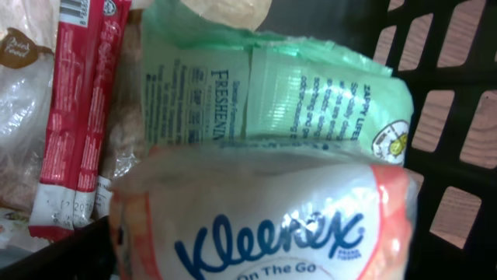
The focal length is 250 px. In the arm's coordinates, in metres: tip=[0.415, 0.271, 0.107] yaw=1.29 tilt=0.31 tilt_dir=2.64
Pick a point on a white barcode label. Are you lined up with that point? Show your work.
White barcode label: at (76, 15)
Spot straight below the gripper: (242, 189)
Offset right in the picture ≈ -0.082 m
Offset up in the picture ≈ 0.089 m
Picture right, in the arm's axes = (cos(yaw), sin(yaw)) = (cos(1.29), sin(1.29)) = (0.277, 0.961)
Picture up, in the arm's axes = (-sin(yaw), cos(yaw)) = (-0.961, 0.277)
Move = offset right * picture right + offset up * picture up = -0.082 * (0.277, 0.961) + 0.089 * (-0.961, 0.277) = (-0.108, -0.054) m
Target = tip + move = (0.415, 0.271) + (-0.108, -0.054) = (0.307, 0.217) m
Length of the move = sqrt((-0.108)^2 + (-0.054)^2) = 0.121 m
Lined up (within 0.02 m)? 0.121 >= 0.02, so no
